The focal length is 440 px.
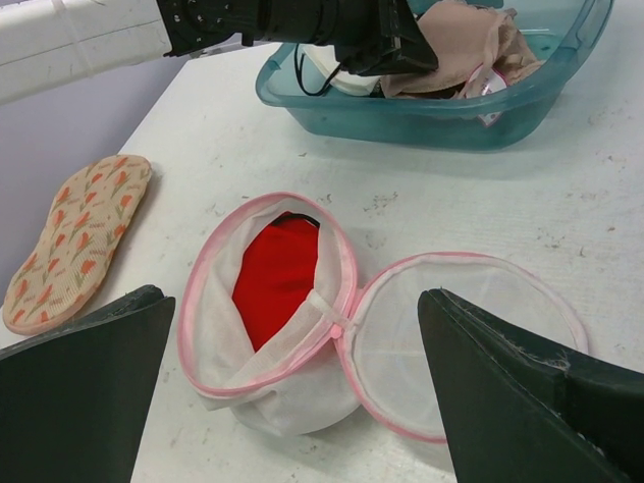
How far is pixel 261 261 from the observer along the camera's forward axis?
0.391m

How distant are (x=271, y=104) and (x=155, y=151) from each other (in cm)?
33.5

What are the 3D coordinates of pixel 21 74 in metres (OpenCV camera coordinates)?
(-0.205, -0.114, 0.289)

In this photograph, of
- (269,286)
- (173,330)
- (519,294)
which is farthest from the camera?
(173,330)

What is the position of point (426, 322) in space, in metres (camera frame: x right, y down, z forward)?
(0.034, 0.026, 0.145)

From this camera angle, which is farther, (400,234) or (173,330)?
(173,330)

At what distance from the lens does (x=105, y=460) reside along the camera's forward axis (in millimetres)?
100

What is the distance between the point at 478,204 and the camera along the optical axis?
1.358 ft

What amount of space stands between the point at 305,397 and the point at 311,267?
0.116 meters

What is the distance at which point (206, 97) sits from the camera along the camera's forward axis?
31.20 inches

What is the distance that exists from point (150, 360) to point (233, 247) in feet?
0.869

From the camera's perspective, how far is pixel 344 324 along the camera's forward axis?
340mm

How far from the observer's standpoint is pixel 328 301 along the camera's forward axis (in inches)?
13.76

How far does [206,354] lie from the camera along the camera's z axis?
1.134 feet

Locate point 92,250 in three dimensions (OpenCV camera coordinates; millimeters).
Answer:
(-308, 12, 576)

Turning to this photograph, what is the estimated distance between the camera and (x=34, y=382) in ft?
0.237

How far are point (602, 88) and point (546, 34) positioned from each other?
4.44 inches

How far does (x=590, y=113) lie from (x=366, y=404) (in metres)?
0.338

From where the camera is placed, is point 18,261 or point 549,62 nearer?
point 549,62

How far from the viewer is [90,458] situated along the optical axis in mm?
92

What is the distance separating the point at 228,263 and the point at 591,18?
0.371 meters

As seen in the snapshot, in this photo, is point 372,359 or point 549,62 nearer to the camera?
point 372,359

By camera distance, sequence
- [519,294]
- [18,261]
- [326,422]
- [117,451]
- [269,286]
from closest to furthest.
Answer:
[117,451]
[326,422]
[519,294]
[269,286]
[18,261]
